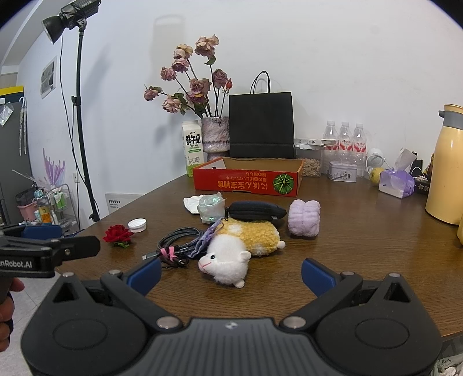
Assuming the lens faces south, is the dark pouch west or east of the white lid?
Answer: West.
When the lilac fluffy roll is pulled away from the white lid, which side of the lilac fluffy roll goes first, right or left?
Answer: Right.
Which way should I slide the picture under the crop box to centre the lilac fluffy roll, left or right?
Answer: Left.
